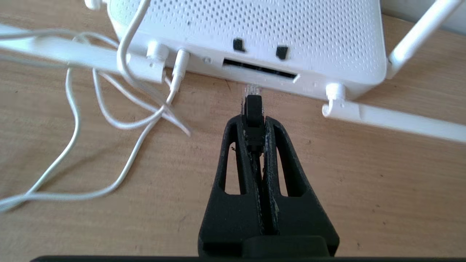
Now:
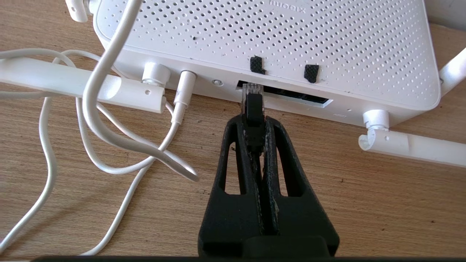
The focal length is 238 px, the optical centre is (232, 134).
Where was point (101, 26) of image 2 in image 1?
[113, 12]
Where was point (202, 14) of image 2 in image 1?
[195, 4]
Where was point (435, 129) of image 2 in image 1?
[388, 104]
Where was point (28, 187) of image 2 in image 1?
[55, 141]
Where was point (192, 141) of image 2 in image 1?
[187, 108]
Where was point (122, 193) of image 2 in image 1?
[131, 146]
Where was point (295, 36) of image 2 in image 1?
[269, 23]
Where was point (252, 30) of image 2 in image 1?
[235, 18]
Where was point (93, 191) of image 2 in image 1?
[107, 145]
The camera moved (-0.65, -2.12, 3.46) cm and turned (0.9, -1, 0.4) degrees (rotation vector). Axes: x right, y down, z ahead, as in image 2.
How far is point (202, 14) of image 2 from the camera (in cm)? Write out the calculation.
Match in image 1: (195, 4)
Lens distortion: small
With the camera's turn undone = (195, 4) rotated by (-0.9, 1, -0.4) degrees = (199, 9)
Shift in y = 9 - 14 = -5 px, too small to triangulate
Depth ≈ 13.7 cm
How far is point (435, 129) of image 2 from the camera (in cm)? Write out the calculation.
Match in image 1: (388, 104)
Lens distortion: small
With the camera's turn undone = (388, 104) rotated by (-0.9, 1, -0.4) degrees = (393, 106)
Shift in x = 393 - 435 = -42 px
Pixels from centre = 393 - 232 = 161 px
Depth = (focal length * move right - pixels from centre * move ahead) / shift = (238 * (-0.65) - 161 * 3.46) / (-42) = (-154.7 - 557.06) / (-42) = -711.76 / (-42) = 16.9 cm
